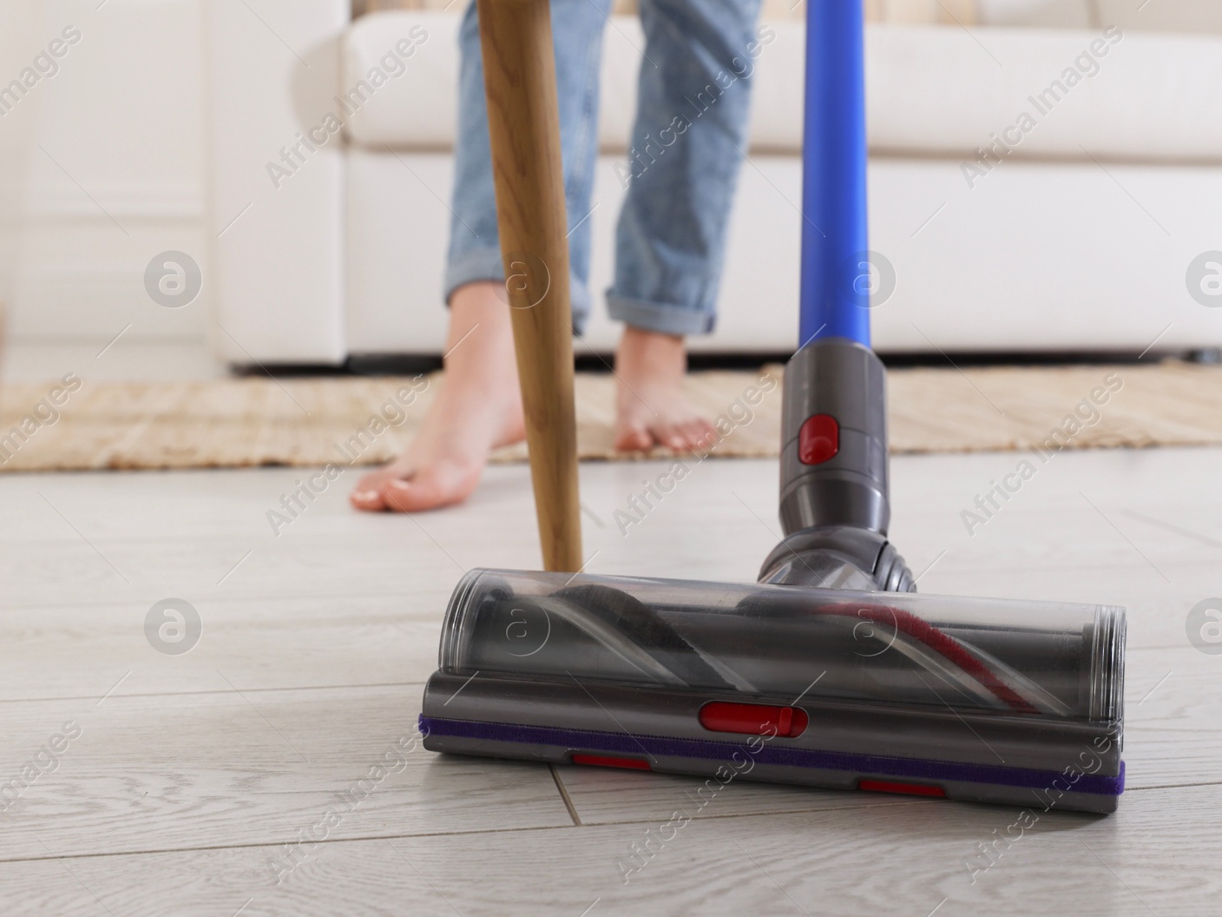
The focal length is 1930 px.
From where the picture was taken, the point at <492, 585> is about 0.738 m away.
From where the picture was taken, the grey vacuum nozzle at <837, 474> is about 0.840 m away.
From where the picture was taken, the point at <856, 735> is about 0.688 m away.
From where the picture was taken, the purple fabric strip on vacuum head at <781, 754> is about 0.696 m away.
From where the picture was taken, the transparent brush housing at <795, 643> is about 0.699 m away.
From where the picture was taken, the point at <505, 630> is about 0.724 m away.
